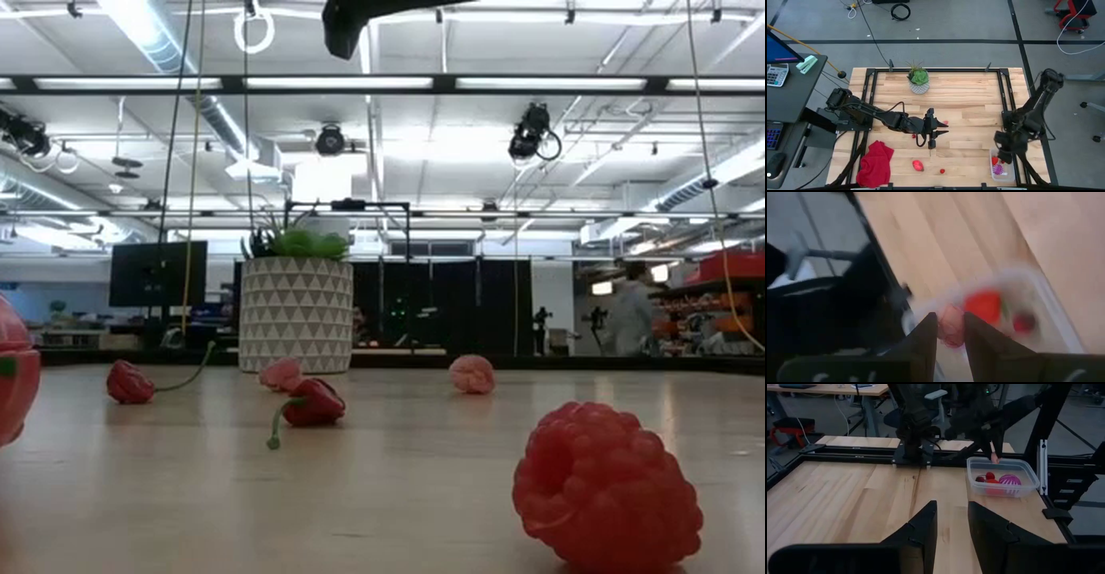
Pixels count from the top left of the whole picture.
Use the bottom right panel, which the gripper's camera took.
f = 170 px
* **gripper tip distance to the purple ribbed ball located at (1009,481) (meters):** 0.37
